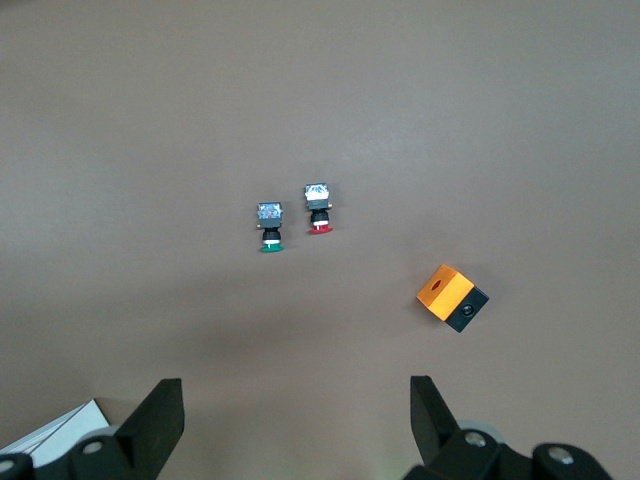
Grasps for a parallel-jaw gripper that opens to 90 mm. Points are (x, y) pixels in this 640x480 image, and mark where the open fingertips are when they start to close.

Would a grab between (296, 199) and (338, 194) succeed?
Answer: Yes

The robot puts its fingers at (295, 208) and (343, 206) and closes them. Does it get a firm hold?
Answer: Yes

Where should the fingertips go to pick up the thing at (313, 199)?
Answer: [[302, 210], [336, 205]]

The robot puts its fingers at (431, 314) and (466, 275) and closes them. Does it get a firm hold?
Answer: Yes

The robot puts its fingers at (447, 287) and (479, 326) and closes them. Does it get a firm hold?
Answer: No

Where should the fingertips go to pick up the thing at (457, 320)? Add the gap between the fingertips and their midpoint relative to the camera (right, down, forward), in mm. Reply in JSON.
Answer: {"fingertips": [[441, 324], [466, 273]], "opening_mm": 90, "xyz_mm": [208, 91, 611]}

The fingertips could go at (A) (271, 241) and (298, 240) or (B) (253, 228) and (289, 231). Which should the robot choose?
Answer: B

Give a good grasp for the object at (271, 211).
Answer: [[256, 226], [288, 226]]

